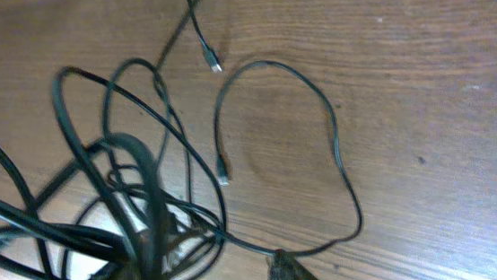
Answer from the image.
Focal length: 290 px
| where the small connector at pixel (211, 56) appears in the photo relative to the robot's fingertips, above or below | Above. |
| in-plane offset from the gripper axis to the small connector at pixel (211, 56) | Right 0.2 cm, then up 4.1 cm. |
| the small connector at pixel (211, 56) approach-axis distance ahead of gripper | 22.6 cm. |
